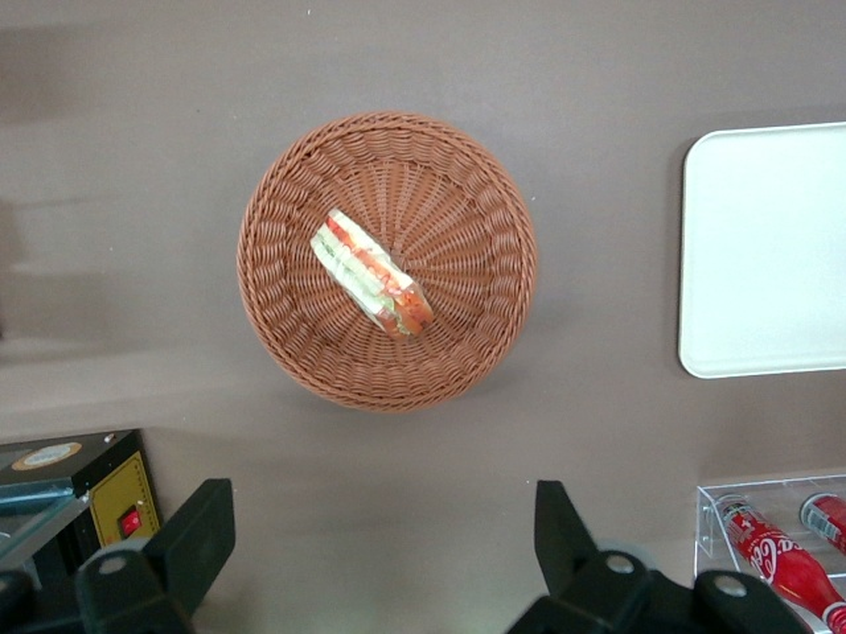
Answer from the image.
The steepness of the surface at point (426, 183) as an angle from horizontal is 2 deg.
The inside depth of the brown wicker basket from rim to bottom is 4.3 cm.
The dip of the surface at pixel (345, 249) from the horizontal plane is 50 deg.
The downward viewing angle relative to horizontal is 79 deg.
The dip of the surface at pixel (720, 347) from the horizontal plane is 1 deg.
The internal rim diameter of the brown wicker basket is 27.2 cm.
